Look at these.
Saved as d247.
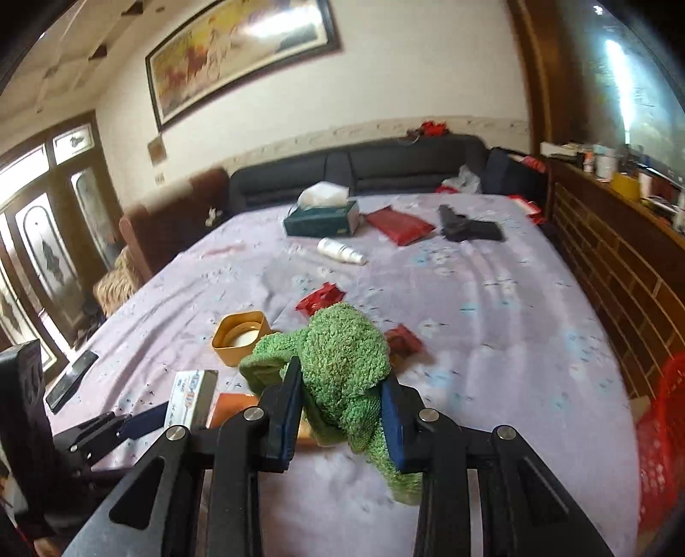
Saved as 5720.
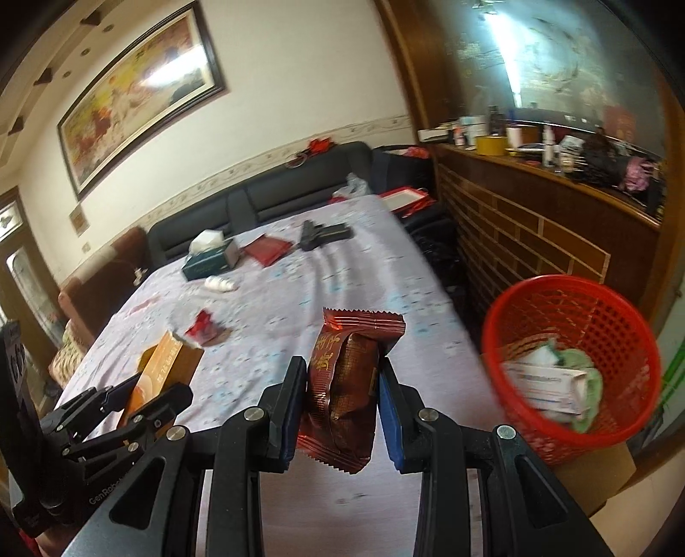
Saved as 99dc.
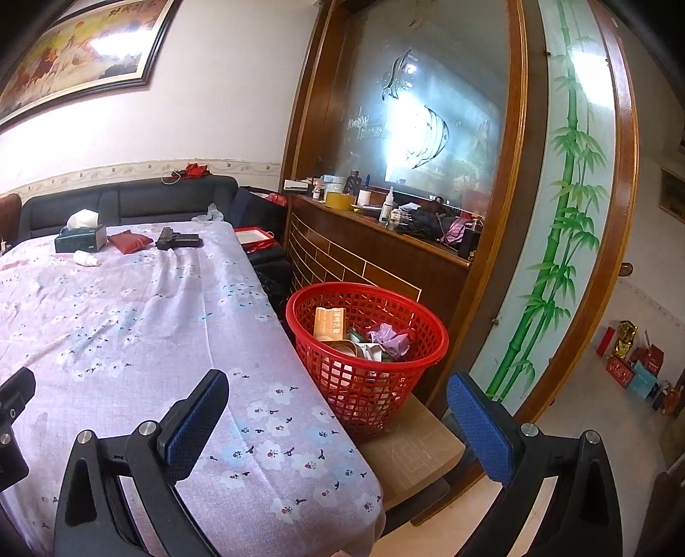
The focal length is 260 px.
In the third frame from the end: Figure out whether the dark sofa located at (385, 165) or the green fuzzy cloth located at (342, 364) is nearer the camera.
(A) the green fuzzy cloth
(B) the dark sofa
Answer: A
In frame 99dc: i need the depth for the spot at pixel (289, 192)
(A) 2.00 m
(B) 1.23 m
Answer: B
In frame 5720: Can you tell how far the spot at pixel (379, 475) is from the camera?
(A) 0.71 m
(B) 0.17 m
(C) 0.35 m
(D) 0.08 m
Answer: B
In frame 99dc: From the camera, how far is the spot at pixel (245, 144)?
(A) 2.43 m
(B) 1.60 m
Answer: B
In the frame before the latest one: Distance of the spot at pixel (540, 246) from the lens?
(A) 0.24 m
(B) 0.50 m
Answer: B
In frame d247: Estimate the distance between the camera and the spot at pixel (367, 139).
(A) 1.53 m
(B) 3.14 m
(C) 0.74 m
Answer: A
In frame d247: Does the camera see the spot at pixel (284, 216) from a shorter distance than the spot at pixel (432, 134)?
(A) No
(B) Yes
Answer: B
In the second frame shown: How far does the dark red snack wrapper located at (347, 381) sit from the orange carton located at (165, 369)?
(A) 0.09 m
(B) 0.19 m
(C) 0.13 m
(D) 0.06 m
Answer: C
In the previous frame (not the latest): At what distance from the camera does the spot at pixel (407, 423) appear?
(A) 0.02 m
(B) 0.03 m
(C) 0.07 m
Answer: C
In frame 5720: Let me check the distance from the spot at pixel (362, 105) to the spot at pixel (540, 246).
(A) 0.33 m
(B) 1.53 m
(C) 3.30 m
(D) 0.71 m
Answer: B
